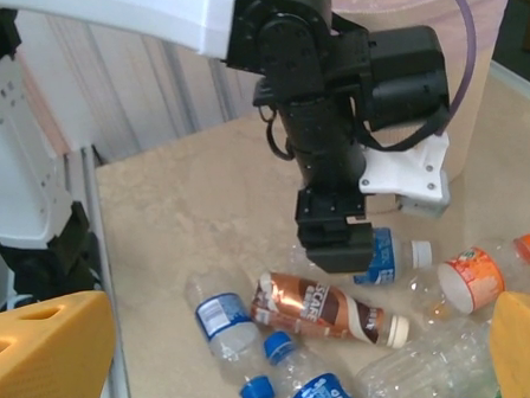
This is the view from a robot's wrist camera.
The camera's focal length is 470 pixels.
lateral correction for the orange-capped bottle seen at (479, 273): right
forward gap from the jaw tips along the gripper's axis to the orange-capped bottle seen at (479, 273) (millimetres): 303
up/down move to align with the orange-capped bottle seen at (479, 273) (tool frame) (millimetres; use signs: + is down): 261
